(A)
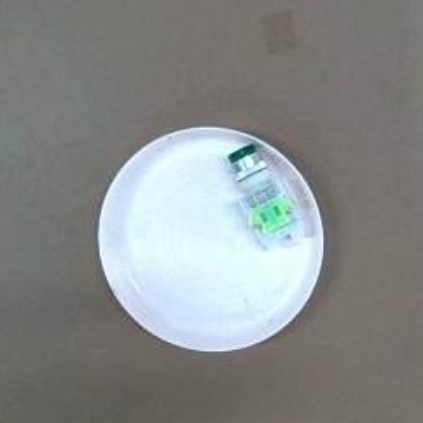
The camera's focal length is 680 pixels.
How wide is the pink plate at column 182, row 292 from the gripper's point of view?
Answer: Around 0.188 metres, I'd say.
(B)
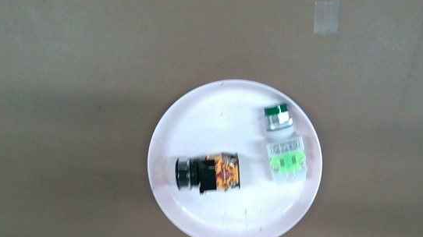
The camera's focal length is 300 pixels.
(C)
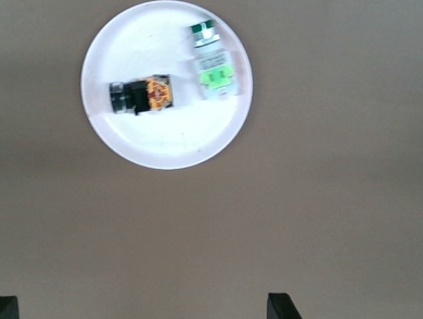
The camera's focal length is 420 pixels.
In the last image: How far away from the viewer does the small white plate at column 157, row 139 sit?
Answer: The depth is 0.491 metres.
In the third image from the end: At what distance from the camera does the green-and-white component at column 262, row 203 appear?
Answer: Somewhere near 0.533 metres.
